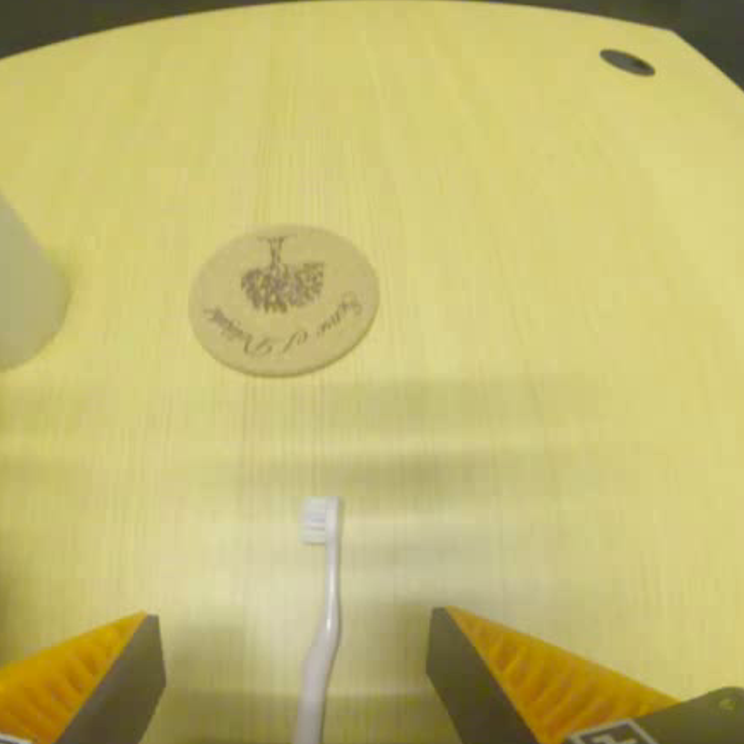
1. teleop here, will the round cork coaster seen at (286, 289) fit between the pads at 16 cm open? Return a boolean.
true
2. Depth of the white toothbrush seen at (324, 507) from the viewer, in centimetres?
about 20.1 cm
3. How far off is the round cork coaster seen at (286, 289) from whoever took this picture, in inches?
about 9.7 in
